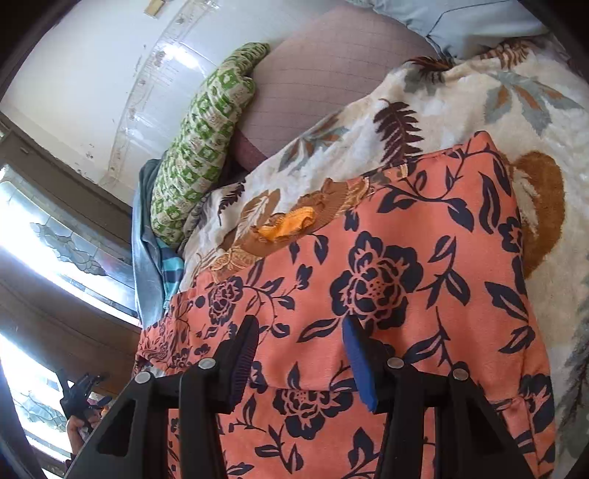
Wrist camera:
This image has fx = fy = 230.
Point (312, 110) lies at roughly 38.5 centimeters from the camera.
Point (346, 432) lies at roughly 11.7 centimeters from the camera.
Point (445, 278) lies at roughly 11.7 centimeters from the camera.
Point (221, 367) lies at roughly 7.6 centimeters from the camera.
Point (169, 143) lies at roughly 79.2 centimeters from the camera.
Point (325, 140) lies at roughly 33.1 centimeters from the camera.
